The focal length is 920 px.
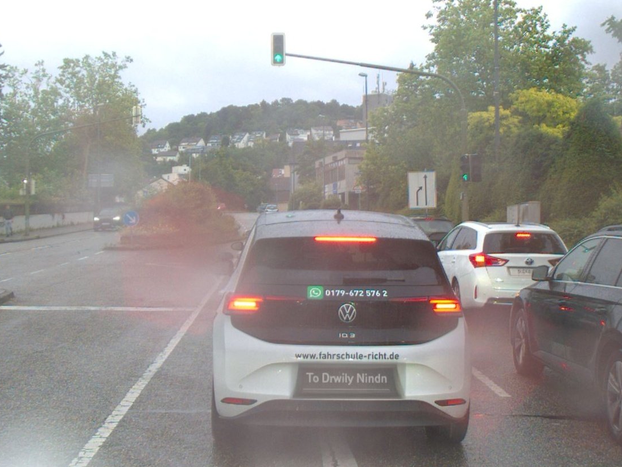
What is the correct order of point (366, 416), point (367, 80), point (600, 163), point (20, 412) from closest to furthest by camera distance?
point (366, 416)
point (20, 412)
point (600, 163)
point (367, 80)

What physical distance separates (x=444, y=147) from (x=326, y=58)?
16.1 metres

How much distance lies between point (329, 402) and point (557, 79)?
177 ft

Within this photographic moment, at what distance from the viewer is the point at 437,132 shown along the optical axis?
4585 centimetres

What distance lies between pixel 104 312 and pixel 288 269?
9144 mm

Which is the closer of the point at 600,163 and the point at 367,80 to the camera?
the point at 600,163

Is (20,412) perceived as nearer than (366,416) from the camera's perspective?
No

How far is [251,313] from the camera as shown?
19.4ft

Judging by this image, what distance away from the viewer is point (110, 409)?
729 centimetres

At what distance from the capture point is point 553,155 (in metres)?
28.1

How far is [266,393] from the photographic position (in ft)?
18.9

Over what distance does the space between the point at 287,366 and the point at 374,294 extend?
695mm

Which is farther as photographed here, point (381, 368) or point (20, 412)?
point (20, 412)

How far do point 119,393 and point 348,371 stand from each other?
115 inches

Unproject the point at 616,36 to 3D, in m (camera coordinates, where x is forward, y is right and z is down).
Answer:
(15.71, 5.22, -3.21)

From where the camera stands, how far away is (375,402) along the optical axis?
571 centimetres

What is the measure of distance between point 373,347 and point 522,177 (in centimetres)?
2468

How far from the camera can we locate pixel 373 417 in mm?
5723

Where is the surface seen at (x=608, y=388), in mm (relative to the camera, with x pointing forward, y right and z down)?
(6957, 2235, 1108)

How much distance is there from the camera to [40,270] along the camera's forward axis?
2454cm

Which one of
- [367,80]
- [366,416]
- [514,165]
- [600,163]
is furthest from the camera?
[367,80]

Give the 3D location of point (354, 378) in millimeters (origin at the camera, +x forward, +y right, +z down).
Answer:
(5719, 270, 856)

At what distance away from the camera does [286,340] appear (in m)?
5.82
